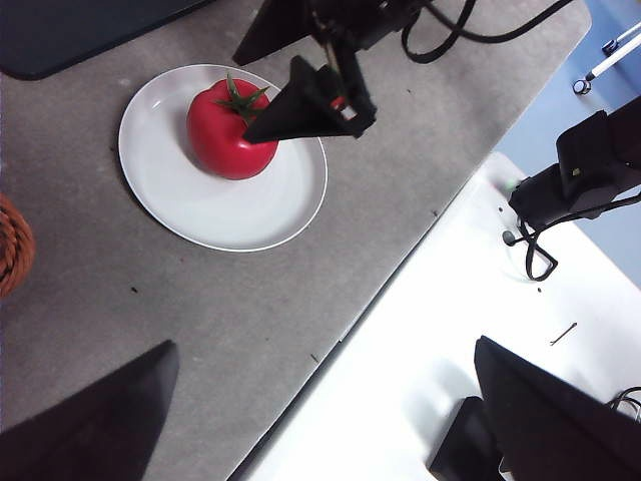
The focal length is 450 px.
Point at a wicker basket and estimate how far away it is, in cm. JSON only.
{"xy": [9, 246], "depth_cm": 27.6}
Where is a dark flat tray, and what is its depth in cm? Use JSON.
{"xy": [60, 30], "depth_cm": 39.5}
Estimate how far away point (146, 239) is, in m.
0.37
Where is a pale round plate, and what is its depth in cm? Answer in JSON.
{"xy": [220, 204], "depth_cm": 40.6}
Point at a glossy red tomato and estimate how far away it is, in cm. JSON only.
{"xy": [230, 130], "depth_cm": 36.7}
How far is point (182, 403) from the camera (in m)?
0.34
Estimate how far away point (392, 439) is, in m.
0.40
